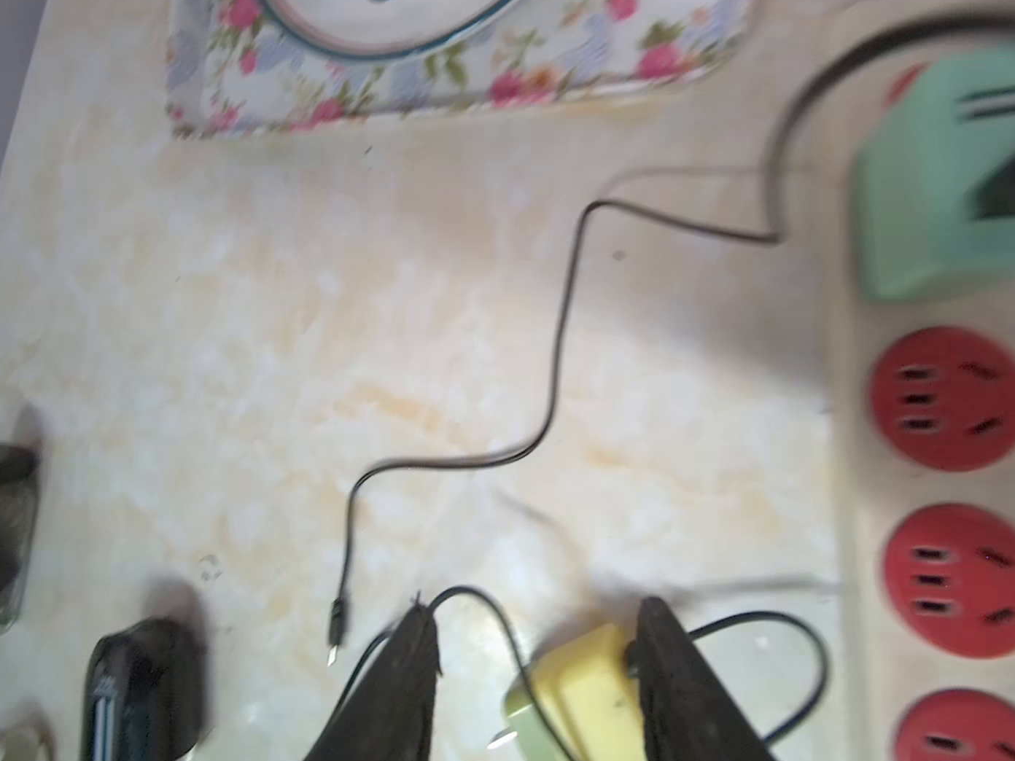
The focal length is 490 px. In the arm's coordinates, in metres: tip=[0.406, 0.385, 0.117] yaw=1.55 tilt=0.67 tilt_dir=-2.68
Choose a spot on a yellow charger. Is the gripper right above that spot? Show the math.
Yellow charger: pixel (582, 705)
Where the gripper would land: (628, 528)
Gap right in the picture ≈ -0.013 m
Gap up in the picture ≈ -0.051 m
Picture right, in the arm's axes = (cos(yaw), sin(yaw)) = (cos(1.55), sin(1.55)) = (0.021, 1.000)
Picture up, in the arm's axes = (-sin(yaw), cos(yaw)) = (-1.000, 0.021)
Move = gap right × picture right + gap up × picture up = -0.013 × (0.021, 1.000) + (-0.051) × (-1.000, 0.021) = (0.051, -0.014) m
New position = tip + move = (0.406, 0.385) + (0.051, -0.014) = (0.457, 0.371) m
Distance to move = √(0.051² + (-0.014)²) = 0.053 m
Lined up (within 0.02 m)? 0.053 ≥ 0.02, so no
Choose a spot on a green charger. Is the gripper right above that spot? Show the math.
Green charger: pixel (975, 183)
Where the gripper would land: (628, 528)
Gap right in the picture ≈ 0.080 m
Gap up in the picture ≈ 0.081 m
Picture right, in the arm's axes = (cos(yaw), sin(yaw)) = (cos(1.55), sin(1.55)) = (0.021, 1.000)
Picture up, in the arm's axes = (-sin(yaw), cos(yaw)) = (-1.000, 0.021)
Move = gap right × picture right + gap up × picture up = 0.080 × (0.021, 1.000) + 0.081 × (-1.000, 0.021) = (-0.079, 0.082) m
New position = tip + move = (0.406, 0.385) + (-0.079, 0.082) = (0.327, 0.467) m
Distance to move = √((-0.079)² + 0.082²) = 0.114 m
Lined up (within 0.02 m)? 0.114 ≥ 0.02, so no
